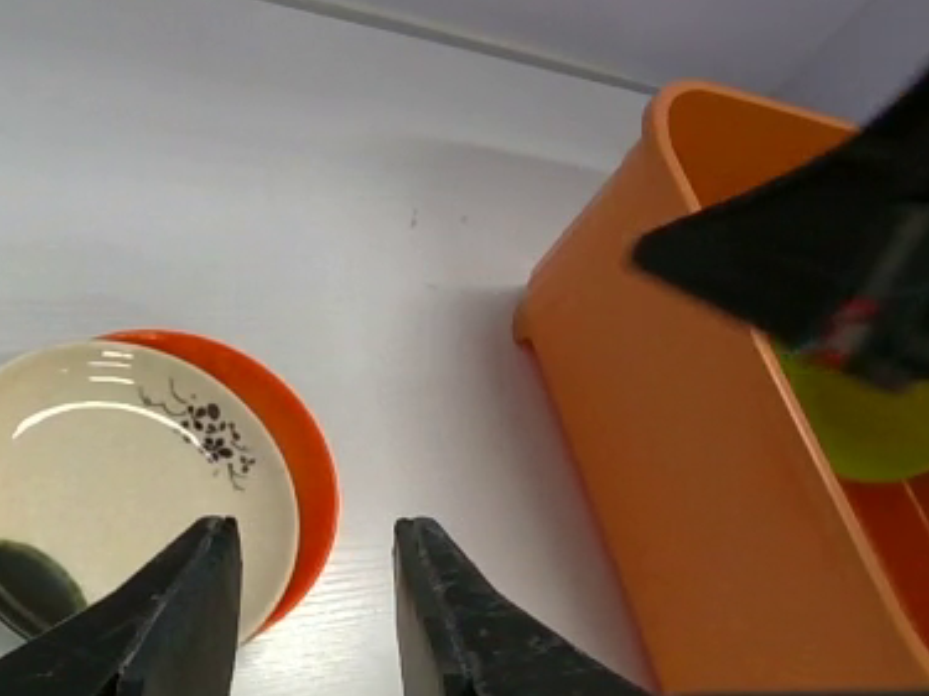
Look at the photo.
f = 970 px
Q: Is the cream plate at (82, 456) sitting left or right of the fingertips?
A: Should be left.
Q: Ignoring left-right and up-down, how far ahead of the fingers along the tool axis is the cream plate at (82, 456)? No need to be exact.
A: 0.17 m more.
